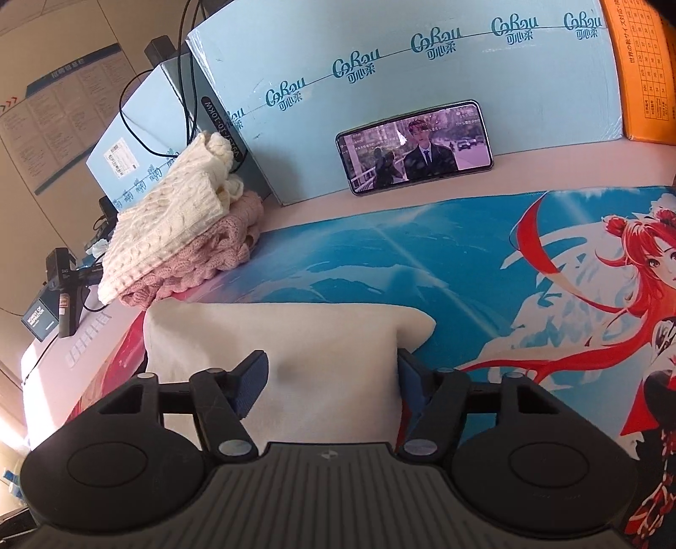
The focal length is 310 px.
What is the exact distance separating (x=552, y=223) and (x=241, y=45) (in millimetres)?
363

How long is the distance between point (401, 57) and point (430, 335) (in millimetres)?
273

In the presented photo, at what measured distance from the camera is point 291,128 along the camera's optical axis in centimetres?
34.5

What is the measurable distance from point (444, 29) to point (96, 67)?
8.683ft

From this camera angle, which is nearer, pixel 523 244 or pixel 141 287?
pixel 523 244

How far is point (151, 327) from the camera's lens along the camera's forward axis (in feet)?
0.757

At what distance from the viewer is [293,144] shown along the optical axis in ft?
1.182

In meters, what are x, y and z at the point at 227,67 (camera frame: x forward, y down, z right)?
(0.301, -0.257, -0.120)

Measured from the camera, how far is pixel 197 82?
362mm

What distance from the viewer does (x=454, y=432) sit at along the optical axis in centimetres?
6.3

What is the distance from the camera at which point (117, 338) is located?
0.367 metres

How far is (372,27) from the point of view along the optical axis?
240 mm

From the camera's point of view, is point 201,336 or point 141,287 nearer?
point 201,336

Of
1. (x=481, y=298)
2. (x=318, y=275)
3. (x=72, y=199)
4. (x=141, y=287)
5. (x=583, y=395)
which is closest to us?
(x=583, y=395)

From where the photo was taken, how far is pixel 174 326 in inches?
8.65

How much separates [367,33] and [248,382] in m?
0.328

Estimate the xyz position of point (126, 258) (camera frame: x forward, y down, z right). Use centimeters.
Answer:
(31.4, -2.7, -23.3)

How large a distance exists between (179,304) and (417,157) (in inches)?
10.87

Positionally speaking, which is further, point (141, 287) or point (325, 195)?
point (325, 195)

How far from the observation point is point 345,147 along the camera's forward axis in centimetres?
33.5

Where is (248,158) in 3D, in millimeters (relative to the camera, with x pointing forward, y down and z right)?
(433, -182, -117)

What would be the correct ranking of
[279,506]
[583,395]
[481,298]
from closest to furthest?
[279,506] < [583,395] < [481,298]

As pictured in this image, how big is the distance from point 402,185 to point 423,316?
0.208 meters
